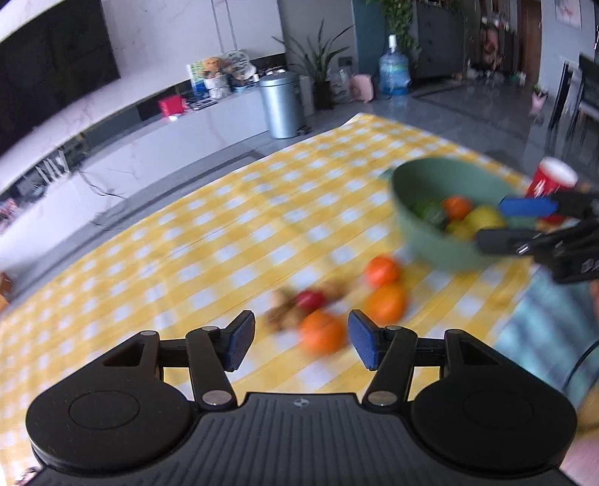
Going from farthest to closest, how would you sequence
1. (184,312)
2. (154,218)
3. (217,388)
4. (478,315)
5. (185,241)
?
(154,218) → (185,241) → (184,312) → (478,315) → (217,388)

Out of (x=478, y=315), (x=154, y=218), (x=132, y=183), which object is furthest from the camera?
(x=132, y=183)

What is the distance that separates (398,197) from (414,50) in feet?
8.78

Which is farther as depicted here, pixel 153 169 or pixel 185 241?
pixel 153 169

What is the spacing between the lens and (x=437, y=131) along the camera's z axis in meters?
1.58

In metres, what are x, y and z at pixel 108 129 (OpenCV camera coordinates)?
(-1.221, -0.731, 1.388)

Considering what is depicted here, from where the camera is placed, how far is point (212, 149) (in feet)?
5.43

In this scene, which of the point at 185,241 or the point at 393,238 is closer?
the point at 393,238

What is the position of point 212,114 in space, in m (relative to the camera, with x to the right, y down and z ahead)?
(-0.529, -0.786, 1.538)

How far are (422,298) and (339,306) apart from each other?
100mm

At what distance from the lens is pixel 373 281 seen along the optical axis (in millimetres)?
308

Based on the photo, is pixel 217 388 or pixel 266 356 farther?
pixel 266 356

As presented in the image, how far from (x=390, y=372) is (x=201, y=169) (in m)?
1.67

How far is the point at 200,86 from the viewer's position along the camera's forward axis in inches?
61.88

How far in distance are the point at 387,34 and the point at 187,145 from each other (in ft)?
7.32

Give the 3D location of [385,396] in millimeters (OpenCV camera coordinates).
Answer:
(21, 38, 60)

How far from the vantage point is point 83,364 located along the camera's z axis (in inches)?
11.12

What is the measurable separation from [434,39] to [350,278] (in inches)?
121.87

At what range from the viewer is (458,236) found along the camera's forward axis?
0.28 meters

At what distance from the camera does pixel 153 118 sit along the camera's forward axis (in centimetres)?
153.9

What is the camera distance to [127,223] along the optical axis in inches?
50.57

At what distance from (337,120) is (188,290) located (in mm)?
1775

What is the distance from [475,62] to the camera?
113.48 inches
